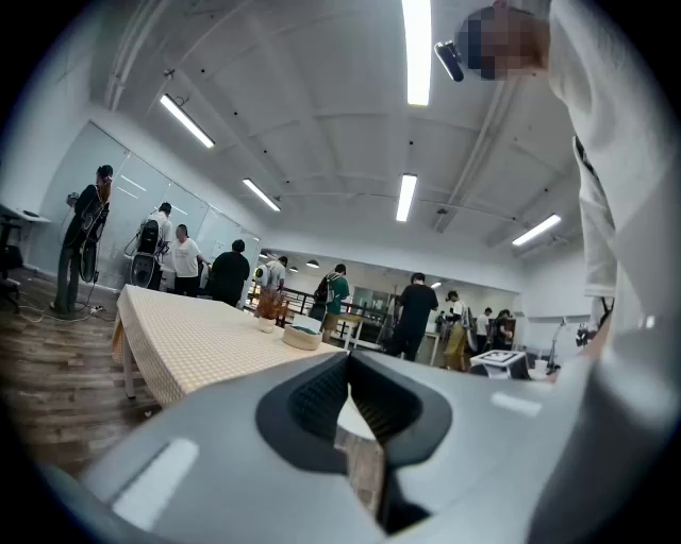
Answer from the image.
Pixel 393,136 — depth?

Depth: 210.5cm.

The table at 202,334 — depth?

Depth: 50.3cm.

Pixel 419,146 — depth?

Depth: 213.8cm.

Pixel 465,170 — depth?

Depth: 198.7cm.

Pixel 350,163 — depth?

Depth: 295.5cm.

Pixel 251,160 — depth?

Depth: 296.4cm.

